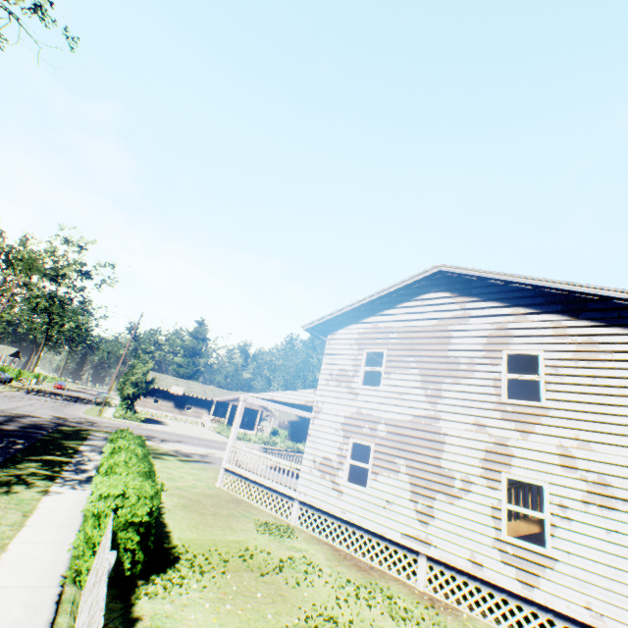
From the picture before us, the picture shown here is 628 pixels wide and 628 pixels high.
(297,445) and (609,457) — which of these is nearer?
(609,457)

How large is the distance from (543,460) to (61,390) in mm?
84916

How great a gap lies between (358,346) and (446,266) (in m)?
4.69

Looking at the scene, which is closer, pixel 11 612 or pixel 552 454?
pixel 11 612

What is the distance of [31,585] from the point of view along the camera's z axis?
211 inches

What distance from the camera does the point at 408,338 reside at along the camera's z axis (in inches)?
473

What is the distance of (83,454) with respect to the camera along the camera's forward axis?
1512 cm

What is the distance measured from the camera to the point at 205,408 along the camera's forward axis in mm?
51750

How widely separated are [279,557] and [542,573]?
6.55 metres

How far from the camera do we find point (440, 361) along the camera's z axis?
35.9ft

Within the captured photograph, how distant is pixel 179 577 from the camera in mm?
6727

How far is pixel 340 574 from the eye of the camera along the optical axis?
8438 mm

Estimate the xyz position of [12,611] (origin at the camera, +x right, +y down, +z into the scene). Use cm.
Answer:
(-451, 445, 469)

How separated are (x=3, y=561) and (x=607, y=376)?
13835 mm

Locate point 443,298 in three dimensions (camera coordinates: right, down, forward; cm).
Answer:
(484, -57, 1177)

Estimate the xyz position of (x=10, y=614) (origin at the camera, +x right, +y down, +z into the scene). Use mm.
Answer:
(-4477, 4434, 4629)

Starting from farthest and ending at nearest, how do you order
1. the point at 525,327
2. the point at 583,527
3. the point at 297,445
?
the point at 297,445 → the point at 525,327 → the point at 583,527

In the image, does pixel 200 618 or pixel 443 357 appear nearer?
pixel 200 618

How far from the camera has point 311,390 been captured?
13977 mm

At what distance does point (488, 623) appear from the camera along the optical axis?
7.73 m

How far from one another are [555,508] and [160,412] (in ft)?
169

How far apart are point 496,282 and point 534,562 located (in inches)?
309

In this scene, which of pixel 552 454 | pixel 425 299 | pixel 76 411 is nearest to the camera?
pixel 552 454
